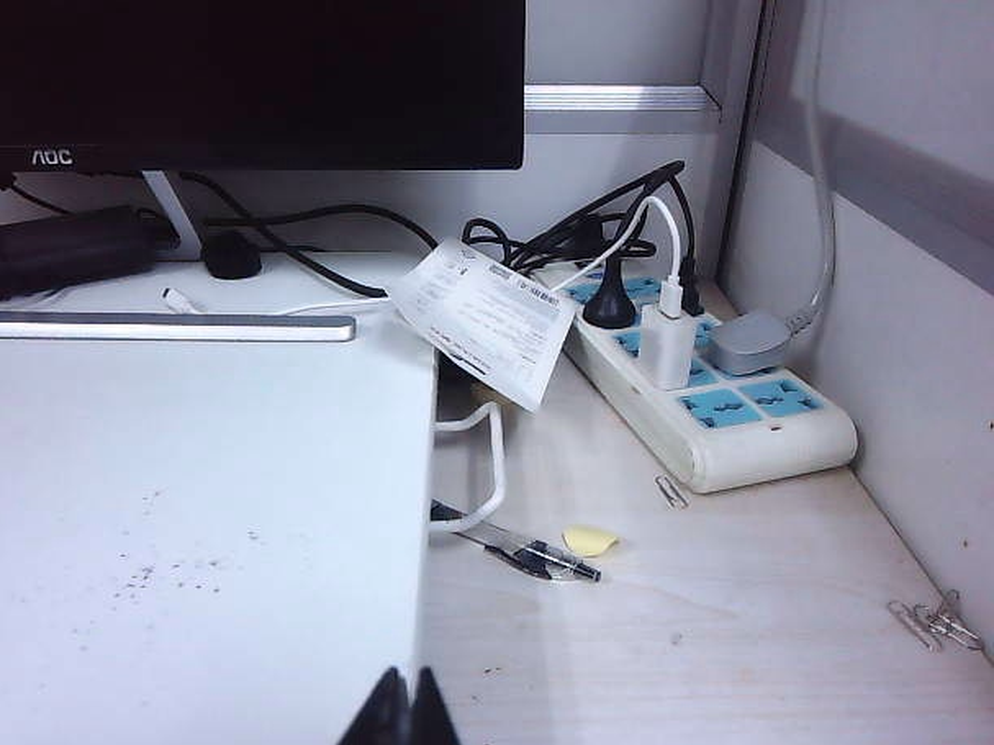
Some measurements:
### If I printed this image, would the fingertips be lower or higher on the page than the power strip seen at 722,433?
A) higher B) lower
B)

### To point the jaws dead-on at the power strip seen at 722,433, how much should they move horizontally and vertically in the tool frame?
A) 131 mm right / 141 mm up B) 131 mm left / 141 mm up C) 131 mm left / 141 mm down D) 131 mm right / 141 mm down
D)

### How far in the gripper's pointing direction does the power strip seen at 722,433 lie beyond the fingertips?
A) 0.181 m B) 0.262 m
B)

